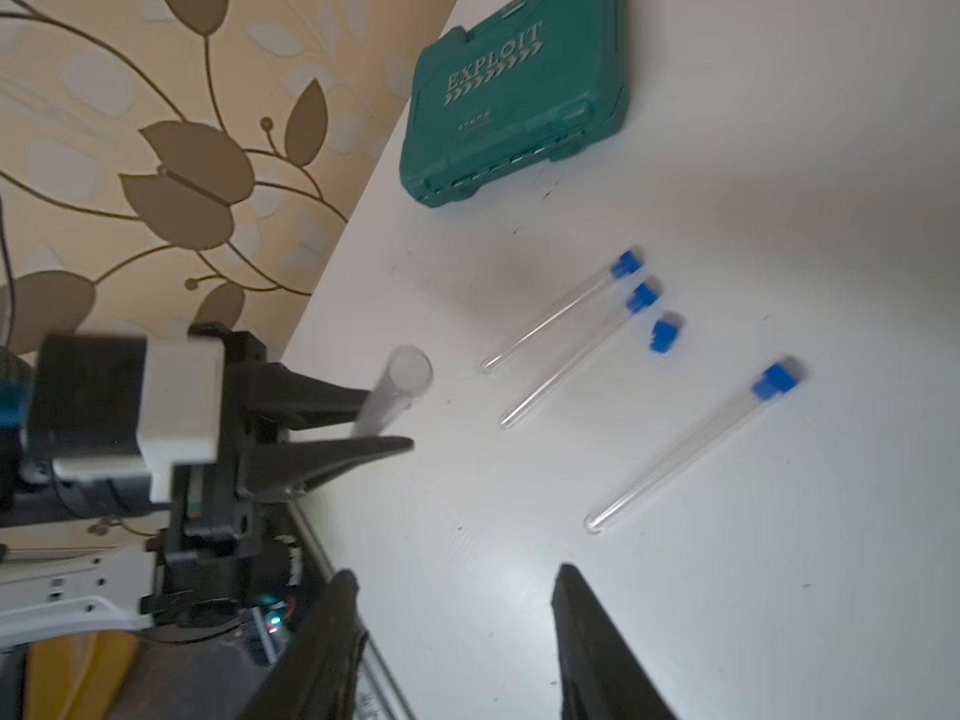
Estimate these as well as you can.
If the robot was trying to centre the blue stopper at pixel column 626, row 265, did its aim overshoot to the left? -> yes
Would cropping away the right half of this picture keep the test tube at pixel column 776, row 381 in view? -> no
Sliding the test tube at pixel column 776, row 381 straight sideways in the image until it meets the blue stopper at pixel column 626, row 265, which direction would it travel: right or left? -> left
